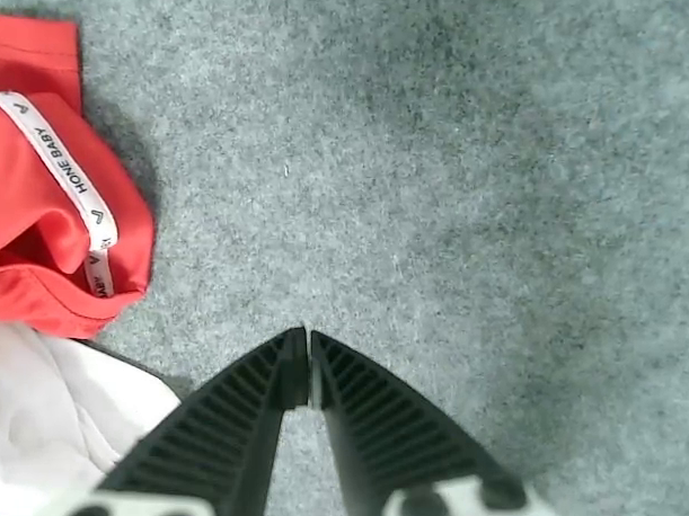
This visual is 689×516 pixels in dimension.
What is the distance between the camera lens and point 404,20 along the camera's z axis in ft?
0.639

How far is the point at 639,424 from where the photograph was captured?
24.6cm

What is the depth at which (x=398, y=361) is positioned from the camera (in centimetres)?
23.7

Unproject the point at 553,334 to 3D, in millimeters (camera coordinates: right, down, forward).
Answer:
(94, 34, 232)

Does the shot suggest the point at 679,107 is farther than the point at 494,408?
No

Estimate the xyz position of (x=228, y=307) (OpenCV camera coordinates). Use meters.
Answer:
(-0.052, 0.022, 0.229)

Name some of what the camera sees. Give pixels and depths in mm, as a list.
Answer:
- white shirt (46,424): 218 mm
- crumpled red shirt (46,198): 166 mm

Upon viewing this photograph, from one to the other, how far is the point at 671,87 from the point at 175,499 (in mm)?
224

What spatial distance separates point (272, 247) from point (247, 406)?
12.7 centimetres

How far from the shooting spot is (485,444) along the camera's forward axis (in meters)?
0.250

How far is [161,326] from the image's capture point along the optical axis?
9.11 inches

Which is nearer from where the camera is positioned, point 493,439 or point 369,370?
point 369,370

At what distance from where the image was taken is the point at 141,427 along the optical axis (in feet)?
0.793

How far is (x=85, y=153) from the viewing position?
7.09 inches

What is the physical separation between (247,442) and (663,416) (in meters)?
0.232

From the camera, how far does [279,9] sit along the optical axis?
19.4 cm

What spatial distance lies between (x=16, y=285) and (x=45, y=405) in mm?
59

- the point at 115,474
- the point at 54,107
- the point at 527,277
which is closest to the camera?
the point at 115,474
